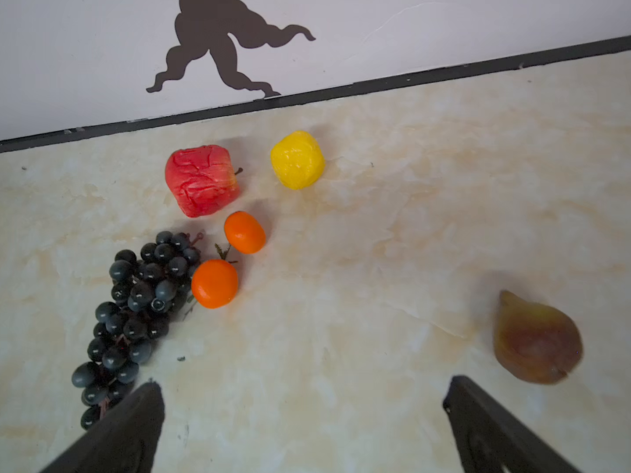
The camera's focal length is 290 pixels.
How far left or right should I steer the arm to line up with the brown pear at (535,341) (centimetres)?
Right 14.6 cm
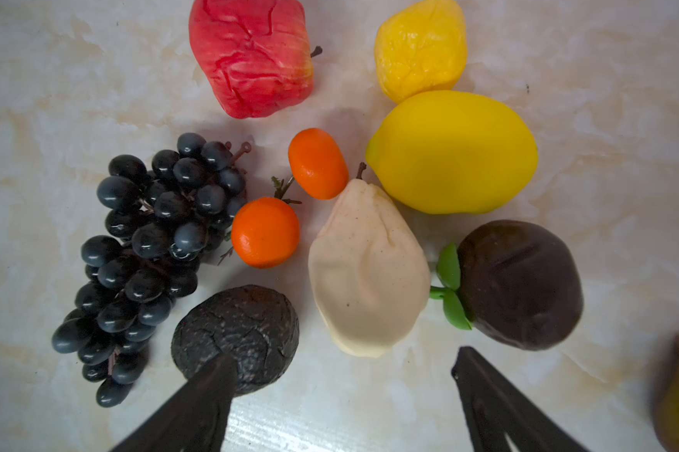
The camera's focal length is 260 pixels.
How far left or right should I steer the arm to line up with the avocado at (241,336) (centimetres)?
Left 5.3 cm
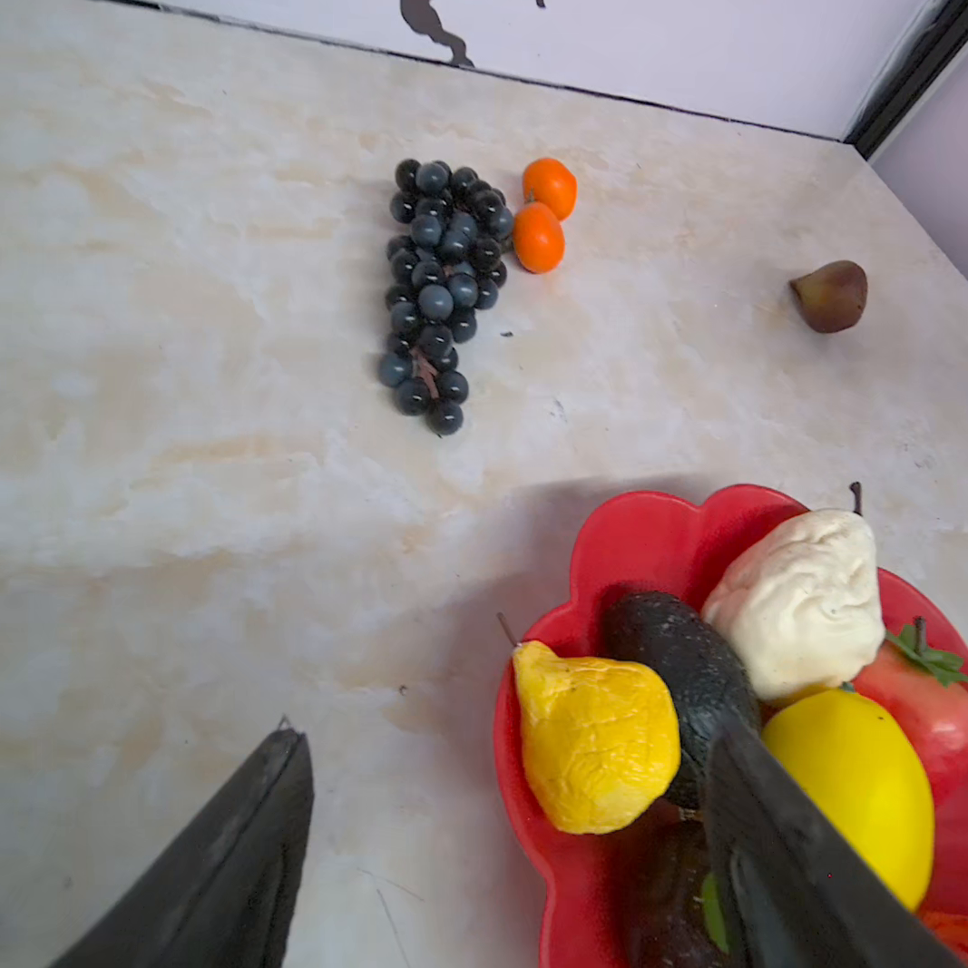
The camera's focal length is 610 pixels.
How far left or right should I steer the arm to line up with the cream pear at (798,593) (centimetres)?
Right 12.7 cm
